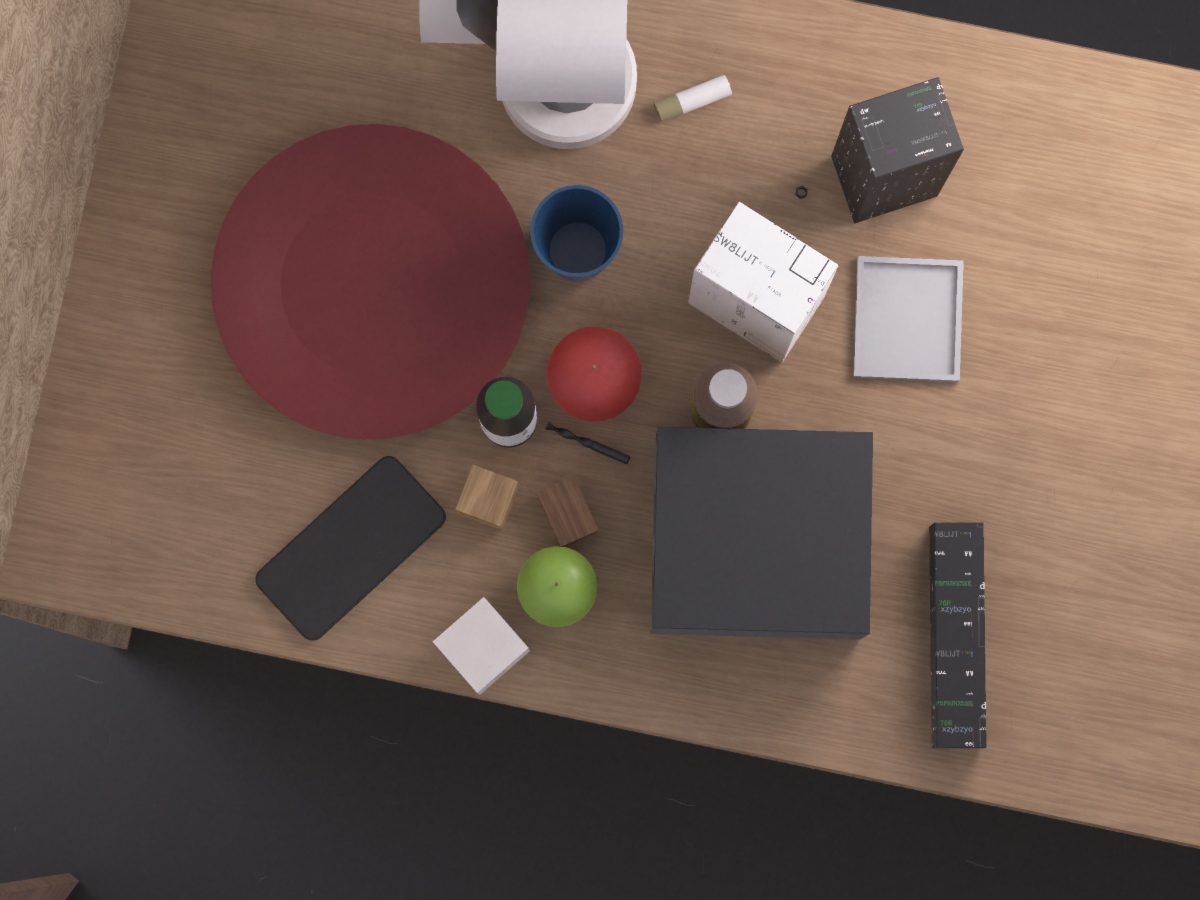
Question: Estimate the distance between the camera and the cube at pixel (481, 646). (Unit: m) No need to be exact.
Answer: 2.6

Question: dist point (798, 776) to the phone at pixel (350, 548)? (Unit: m) No need to be exact.
Answer: 0.9

Question: What is the depth value of the block at pixel (487, 497)? (Unit: m) No need to be exact.
Answer: 2.6

Question: How much distance lies between the cube at pixel (481, 646) and point (142, 635), point to point? (Unit: m) No need to be exact.
Answer: 0.9

